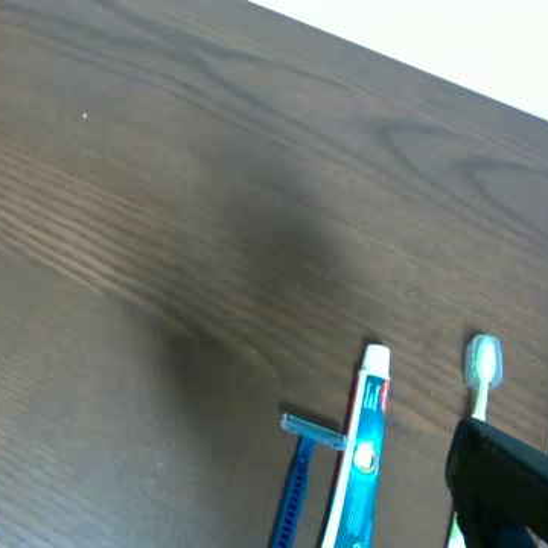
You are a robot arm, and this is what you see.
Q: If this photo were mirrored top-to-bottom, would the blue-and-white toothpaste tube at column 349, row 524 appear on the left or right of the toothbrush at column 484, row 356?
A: Left.
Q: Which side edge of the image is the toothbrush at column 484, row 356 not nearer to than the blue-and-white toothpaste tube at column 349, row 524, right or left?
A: Left.
